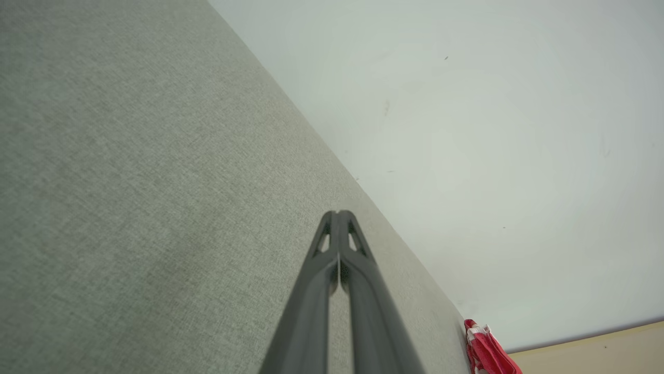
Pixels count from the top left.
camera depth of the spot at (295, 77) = 58.4 cm.
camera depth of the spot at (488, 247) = 79.6 cm.
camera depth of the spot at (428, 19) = 49.2 cm.
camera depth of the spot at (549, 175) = 64.0 cm.
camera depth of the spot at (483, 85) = 54.7 cm.
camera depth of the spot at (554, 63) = 50.1 cm.
